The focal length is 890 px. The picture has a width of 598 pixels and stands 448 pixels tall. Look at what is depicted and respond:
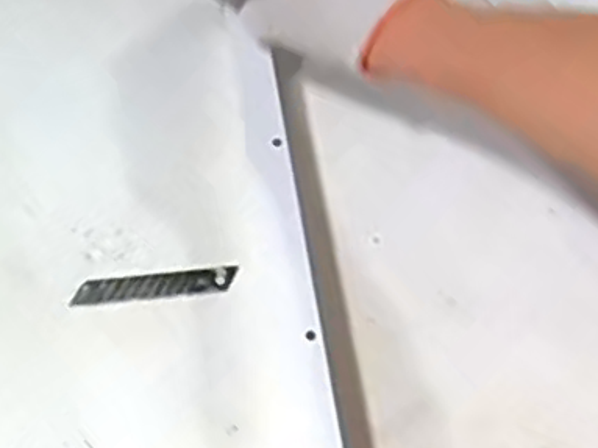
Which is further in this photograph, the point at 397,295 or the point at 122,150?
the point at 122,150

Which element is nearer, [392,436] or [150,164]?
[392,436]

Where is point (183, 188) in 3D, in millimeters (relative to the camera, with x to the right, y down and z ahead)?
(-74, -23, 568)

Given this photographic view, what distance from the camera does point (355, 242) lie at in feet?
1.806

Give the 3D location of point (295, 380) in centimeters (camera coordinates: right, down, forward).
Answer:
(-0.2, 8.8, 49.8)

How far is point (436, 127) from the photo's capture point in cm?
58.5

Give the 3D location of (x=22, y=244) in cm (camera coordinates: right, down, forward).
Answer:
(-17.5, 1.3, 55.8)

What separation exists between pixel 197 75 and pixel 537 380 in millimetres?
293

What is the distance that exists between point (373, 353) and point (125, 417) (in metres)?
0.147

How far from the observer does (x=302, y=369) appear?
19.67 inches

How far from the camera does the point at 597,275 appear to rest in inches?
21.11

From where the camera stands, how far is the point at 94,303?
1.761ft

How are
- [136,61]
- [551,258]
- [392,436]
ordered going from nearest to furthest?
[392,436]
[551,258]
[136,61]

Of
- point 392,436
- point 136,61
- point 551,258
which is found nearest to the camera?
point 392,436

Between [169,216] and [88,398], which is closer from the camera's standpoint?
[88,398]

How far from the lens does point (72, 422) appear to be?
0.499 meters

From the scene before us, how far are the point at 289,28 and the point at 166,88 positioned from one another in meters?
0.117

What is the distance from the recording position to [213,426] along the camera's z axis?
0.496 meters

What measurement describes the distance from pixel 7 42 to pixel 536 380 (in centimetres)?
43.7

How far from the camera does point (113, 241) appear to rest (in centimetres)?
55.7

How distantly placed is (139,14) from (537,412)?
1.265ft

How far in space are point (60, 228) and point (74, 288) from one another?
45 millimetres

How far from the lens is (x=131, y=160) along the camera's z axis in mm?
584
